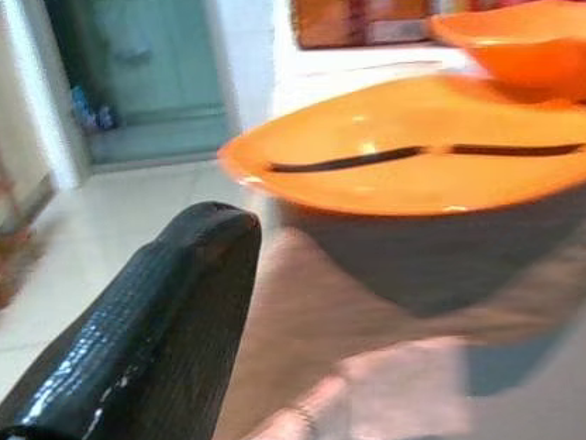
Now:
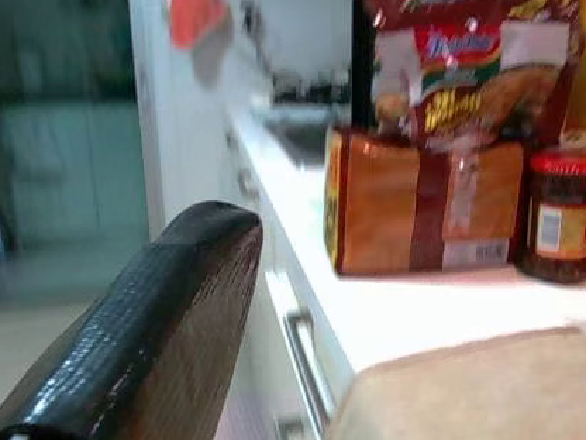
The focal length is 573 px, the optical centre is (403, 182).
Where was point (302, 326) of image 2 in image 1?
hidden
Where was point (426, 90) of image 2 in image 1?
out of view
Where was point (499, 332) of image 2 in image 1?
[390, 65]
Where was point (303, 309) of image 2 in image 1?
hidden
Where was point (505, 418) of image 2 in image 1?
[359, 90]
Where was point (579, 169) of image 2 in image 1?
out of view
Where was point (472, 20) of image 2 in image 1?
out of view
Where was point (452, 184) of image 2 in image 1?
out of view
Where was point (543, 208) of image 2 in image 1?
out of view
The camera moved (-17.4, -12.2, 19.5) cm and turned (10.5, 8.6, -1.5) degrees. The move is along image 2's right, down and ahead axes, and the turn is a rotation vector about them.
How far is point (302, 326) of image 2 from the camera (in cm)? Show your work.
Match in image 1: hidden, so can't triangulate
Depth by eye ≈ 58.9 cm
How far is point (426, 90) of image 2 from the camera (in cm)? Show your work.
Match in image 1: out of view, so can't triangulate
Depth by eye ≈ 48.2 cm
